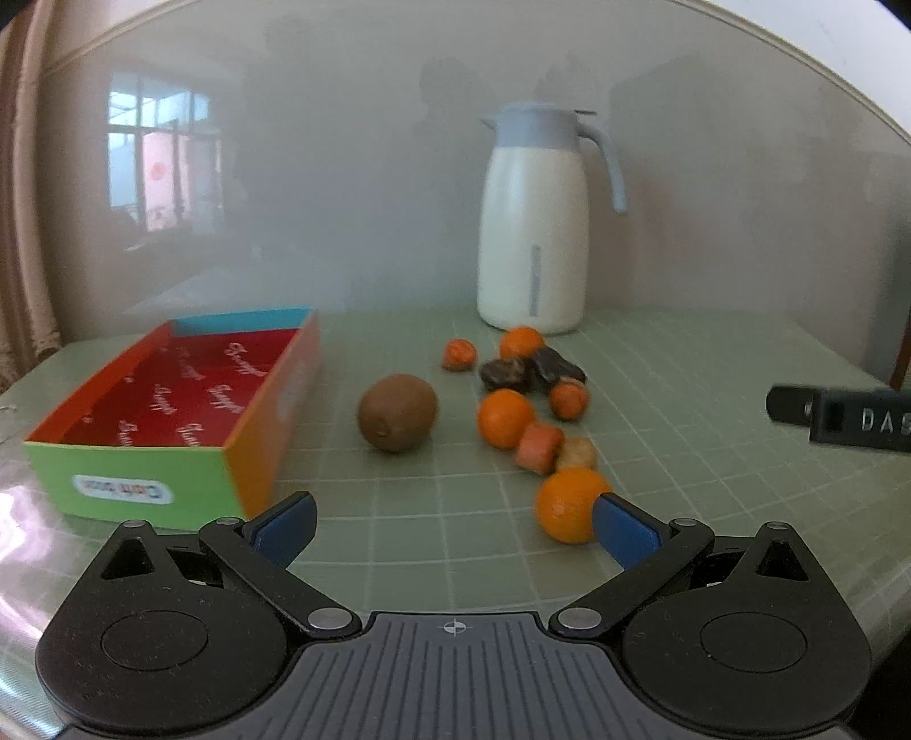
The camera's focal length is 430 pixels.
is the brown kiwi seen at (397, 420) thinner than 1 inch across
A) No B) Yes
A
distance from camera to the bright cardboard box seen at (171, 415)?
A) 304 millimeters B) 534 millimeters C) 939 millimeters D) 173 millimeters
A
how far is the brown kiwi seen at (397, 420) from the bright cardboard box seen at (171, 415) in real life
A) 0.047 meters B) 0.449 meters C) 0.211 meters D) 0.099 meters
C
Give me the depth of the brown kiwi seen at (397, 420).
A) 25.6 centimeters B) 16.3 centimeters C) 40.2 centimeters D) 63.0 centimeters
A
